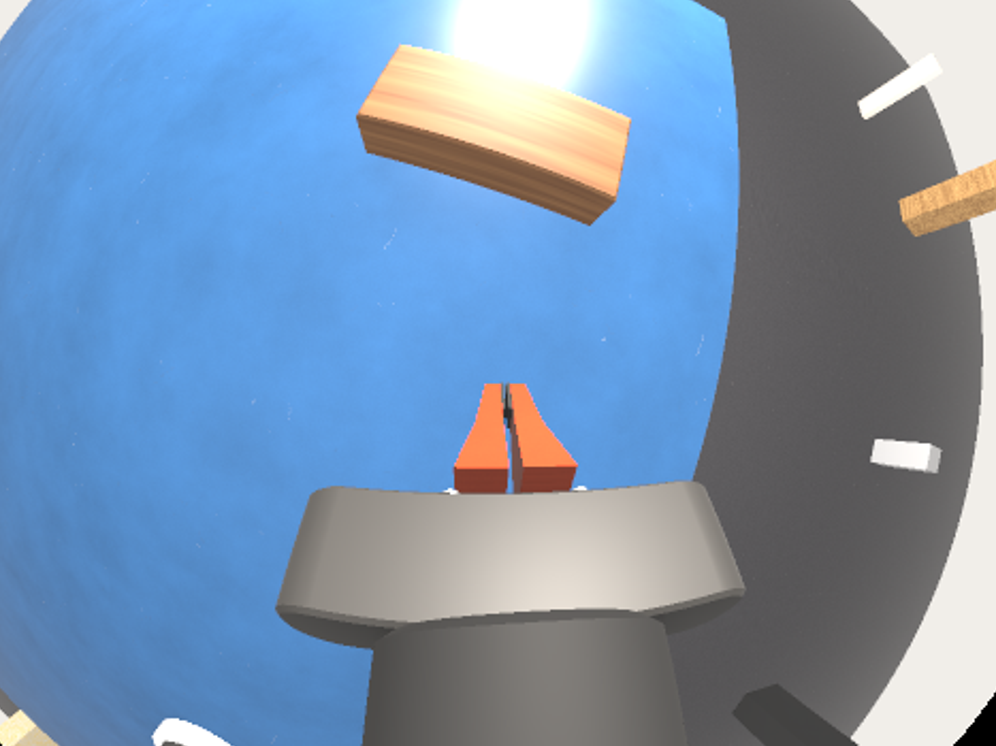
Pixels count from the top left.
- Which way to point (476, 135) from the tool tip, left or right?
- left
- Which way to point (576, 84) from the tool tip, left or right?
- right
- Guess how far the block is from the lens.
- 0.154 m
- How far laterally do the gripper fingers have to travel to be aligned with the block?
- 0.003 m left
- how far r the fingers from point (491, 250)
- 0.071 m
- Measured only along the gripper's pointing direction, how far away from the fingertips is point (576, 84)?
- 0.135 m
- How far should I advance the hand so its fingertips are level with point (476, 135)?
- 0.058 m
